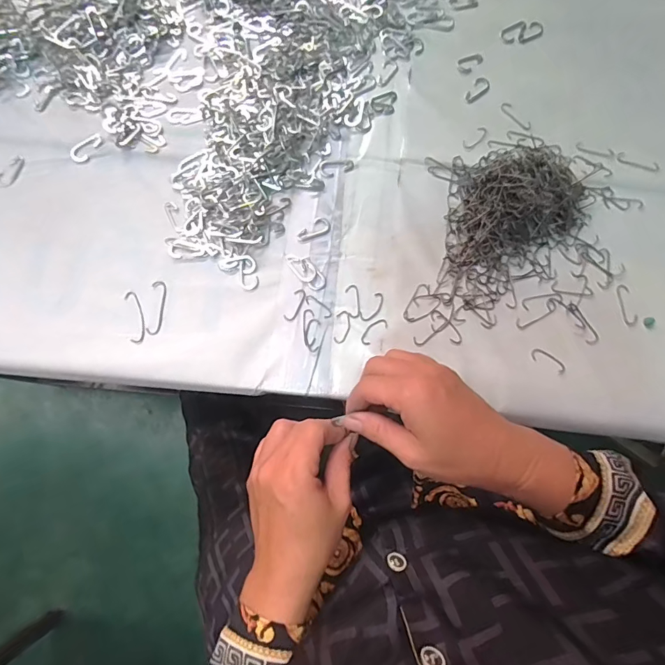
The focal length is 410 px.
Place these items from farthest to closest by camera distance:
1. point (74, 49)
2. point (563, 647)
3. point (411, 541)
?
1. point (74, 49)
2. point (411, 541)
3. point (563, 647)

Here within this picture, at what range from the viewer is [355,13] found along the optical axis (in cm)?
48.1

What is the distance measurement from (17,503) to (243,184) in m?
1.210

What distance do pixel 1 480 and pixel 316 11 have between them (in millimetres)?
1357

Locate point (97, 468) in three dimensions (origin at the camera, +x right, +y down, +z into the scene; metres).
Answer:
(-0.637, 0.368, 1.118)

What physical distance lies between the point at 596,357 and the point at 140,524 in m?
1.137

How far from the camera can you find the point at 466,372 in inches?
15.76

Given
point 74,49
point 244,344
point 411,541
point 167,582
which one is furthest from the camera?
point 167,582

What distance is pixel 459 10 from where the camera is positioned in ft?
1.628

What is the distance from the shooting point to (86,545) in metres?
1.089

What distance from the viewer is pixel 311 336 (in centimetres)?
39.9

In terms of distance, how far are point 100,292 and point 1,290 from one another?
95mm

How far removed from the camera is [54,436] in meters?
1.135

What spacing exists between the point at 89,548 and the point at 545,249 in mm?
1269

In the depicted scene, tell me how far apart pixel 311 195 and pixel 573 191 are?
0.870 ft

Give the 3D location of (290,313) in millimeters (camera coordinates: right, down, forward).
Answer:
(-41, -19, 404)

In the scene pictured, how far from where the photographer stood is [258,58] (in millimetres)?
461

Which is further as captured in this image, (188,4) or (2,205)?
(188,4)

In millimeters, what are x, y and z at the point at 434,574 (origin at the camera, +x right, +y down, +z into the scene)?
(65, 154, 262)

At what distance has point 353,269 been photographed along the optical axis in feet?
1.370

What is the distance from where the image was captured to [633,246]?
0.428 meters

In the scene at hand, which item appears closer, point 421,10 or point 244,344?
point 244,344

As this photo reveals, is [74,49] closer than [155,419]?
Yes
